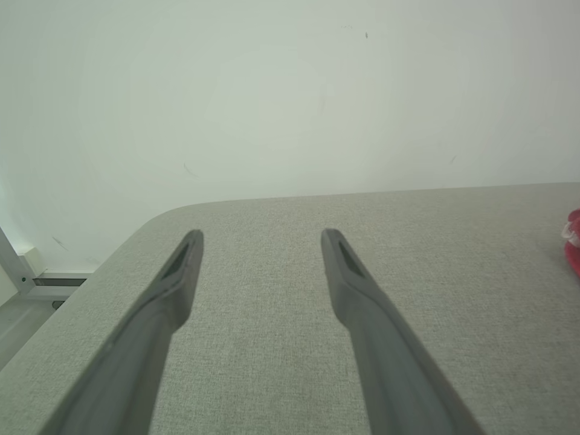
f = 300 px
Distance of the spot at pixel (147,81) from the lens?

61.1 cm

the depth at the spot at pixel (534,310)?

25.4 cm

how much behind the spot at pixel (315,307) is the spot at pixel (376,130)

36.0 cm

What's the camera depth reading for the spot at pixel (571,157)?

63.7 cm

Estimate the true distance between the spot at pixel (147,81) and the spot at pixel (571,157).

89.8 cm

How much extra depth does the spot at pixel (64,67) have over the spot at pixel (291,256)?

26.4 cm

